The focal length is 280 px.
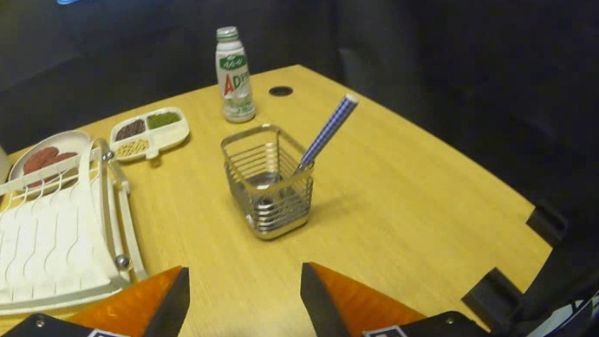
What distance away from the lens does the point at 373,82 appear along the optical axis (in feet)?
3.06

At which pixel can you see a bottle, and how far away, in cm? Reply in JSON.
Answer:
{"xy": [233, 76], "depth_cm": 45.3}

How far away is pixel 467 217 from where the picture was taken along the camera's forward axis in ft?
1.05

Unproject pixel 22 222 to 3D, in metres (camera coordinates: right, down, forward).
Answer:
(-0.416, 0.105, 0.272)

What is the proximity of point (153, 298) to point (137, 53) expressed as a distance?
0.75m

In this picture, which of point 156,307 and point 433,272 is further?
point 433,272

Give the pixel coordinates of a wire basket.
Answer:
(270, 186)

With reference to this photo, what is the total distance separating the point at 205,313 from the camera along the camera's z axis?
0.745 feet

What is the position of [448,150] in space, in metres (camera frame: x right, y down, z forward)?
(0.260, -0.033, 0.443)

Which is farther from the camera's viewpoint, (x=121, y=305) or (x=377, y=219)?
(x=377, y=219)

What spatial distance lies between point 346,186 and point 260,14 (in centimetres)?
69.3

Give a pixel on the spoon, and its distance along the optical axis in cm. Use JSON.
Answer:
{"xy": [321, 139], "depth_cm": 26.5}

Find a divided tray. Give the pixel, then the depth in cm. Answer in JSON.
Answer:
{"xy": [149, 133], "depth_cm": 46.6}

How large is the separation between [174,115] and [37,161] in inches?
12.07

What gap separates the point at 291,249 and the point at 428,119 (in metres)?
0.79

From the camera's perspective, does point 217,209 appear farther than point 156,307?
Yes

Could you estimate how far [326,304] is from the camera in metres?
0.11

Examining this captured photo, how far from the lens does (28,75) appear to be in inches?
16.69

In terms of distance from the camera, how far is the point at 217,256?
0.29m

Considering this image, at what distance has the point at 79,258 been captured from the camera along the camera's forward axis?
25.3 centimetres

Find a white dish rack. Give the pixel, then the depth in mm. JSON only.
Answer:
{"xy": [26, 248], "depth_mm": 241}

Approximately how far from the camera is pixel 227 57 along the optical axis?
429mm
